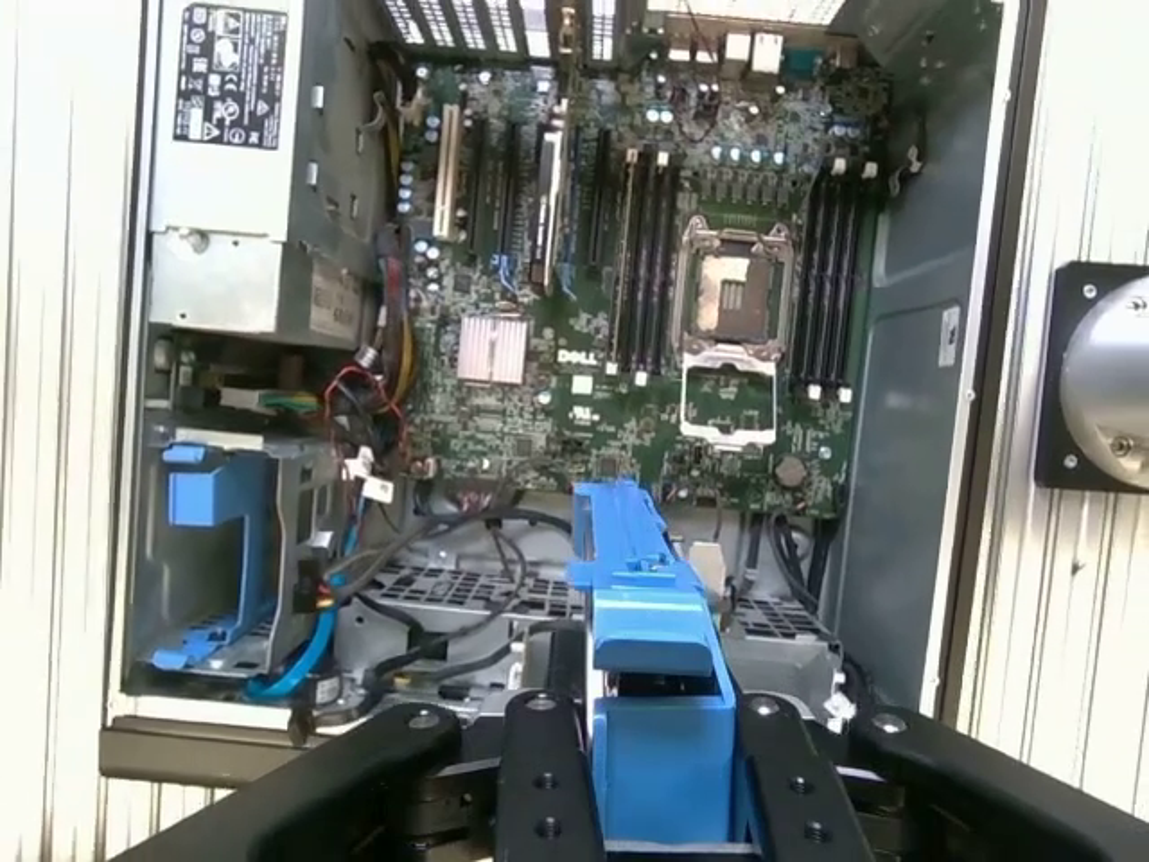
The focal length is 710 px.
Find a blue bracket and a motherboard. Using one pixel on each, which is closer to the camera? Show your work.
Blue bracket: pixel (659, 749), depth ~ 10.8 cm
Motherboard: pixel (636, 250), depth ~ 48.0 cm
Compare the depths: 10.8 < 48.0
Closer: blue bracket
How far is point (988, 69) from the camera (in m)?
0.35
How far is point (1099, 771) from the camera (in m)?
0.52
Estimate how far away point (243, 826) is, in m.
0.08
